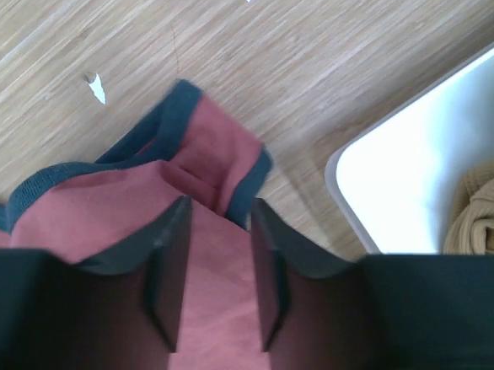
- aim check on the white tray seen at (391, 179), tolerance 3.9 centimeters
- no
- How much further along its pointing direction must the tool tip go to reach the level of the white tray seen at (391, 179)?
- 0.9 inches
